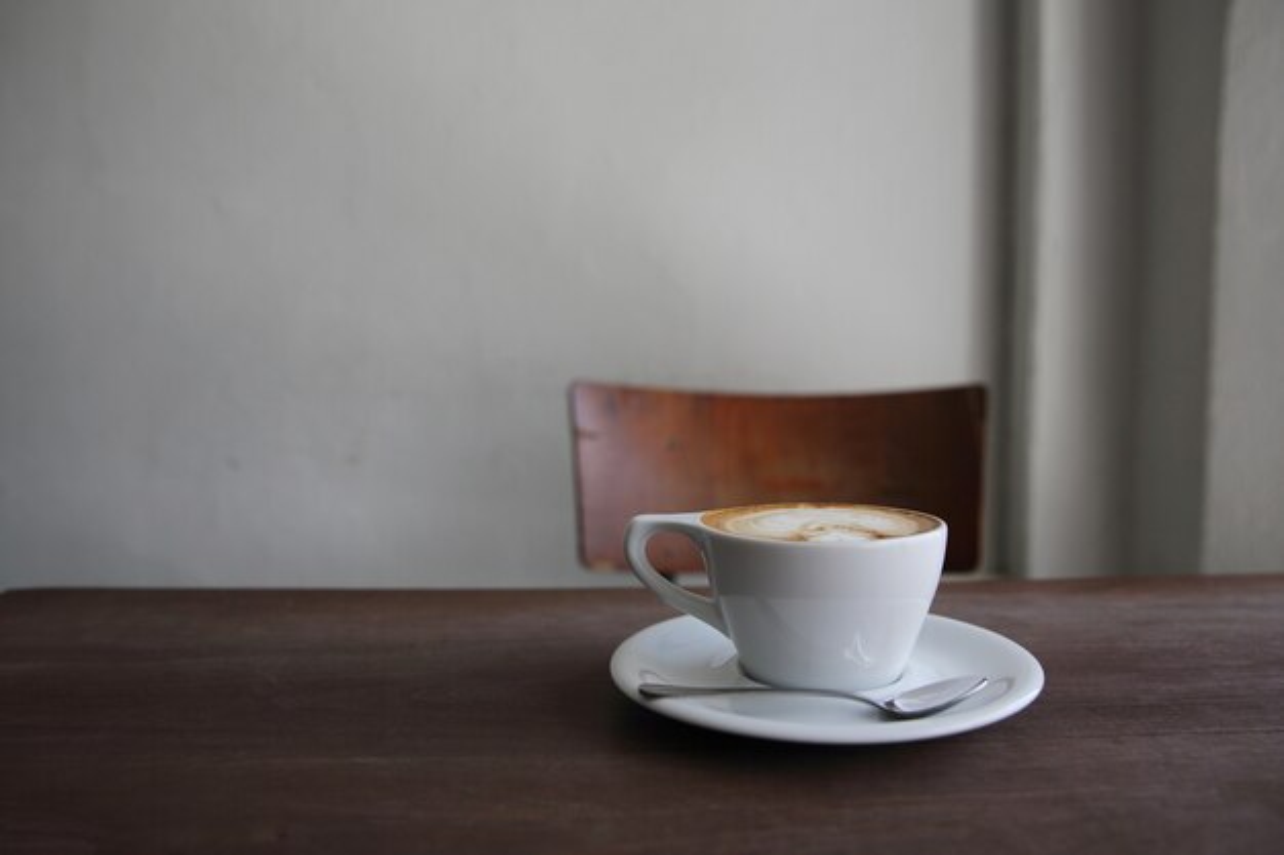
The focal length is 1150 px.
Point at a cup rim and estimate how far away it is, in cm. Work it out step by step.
Pixel: (823, 544)
Edges: (690, 515), (948, 527)
Size in pixels = sqrt((948 - 690)**2 + (527 - 515)**2) = 258 px
Physical size ~ 10.2 cm
Distance = focal length * physical size / size in pixels = 1150 * 10.2 / 258 = 45.5 cm
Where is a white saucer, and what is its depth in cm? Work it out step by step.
Pixel: (829, 714)
Edges: (612, 677), (1042, 685)
Size in pixels = sqrt((1042 - 612)**2 + (685 - 677)**2) = 430 px
Physical size ~ 17.3 cm
Distance = focal length * physical size / size in pixels = 1150 * 17.3 / 430 = 46.3 cm
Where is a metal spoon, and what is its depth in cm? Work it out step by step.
Pixel: (893, 704)
Edges: (638, 691), (983, 687)
Size in pixels = sqrt((983 - 638)**2 + (691 - 687)**2) = 345 px
Physical size ~ 12.8 cm
Distance = focal length * physical size / size in pixels = 1150 * 12.8 / 345 = 42.7 cm
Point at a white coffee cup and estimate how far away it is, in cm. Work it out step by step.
Pixel: (807, 585)
Edges: (630, 560), (930, 605)
Size in pixels = sqrt((930 - 630)**2 + (605 - 560)**2) = 303 px
Physical size ~ 11.5 cm
Distance = focal length * physical size / size in pixels = 1150 * 11.5 / 303 = 43.6 cm
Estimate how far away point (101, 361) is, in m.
1.18
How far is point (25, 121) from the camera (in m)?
1.17
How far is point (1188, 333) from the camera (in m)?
1.06
